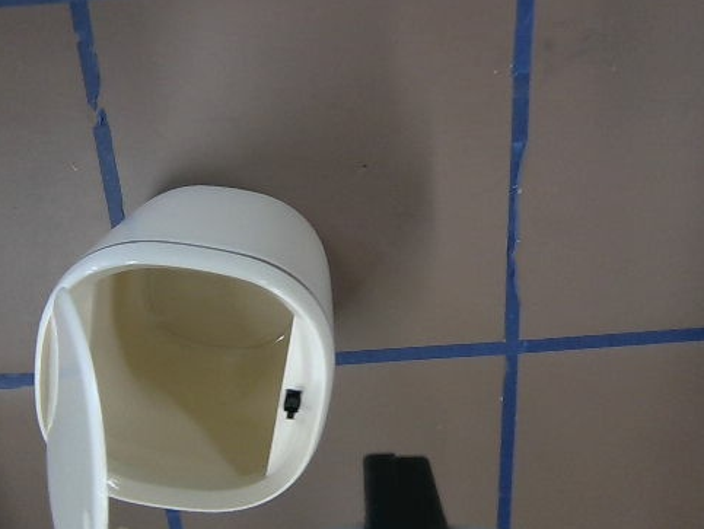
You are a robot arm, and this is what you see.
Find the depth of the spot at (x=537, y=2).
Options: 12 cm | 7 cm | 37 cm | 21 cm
37 cm
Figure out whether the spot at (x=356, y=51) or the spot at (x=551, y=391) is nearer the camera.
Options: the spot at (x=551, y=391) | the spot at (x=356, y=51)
the spot at (x=356, y=51)
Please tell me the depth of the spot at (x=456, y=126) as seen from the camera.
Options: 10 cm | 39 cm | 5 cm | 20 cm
39 cm
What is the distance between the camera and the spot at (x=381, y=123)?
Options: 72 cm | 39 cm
39 cm
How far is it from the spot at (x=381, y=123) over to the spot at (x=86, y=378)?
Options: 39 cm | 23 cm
23 cm
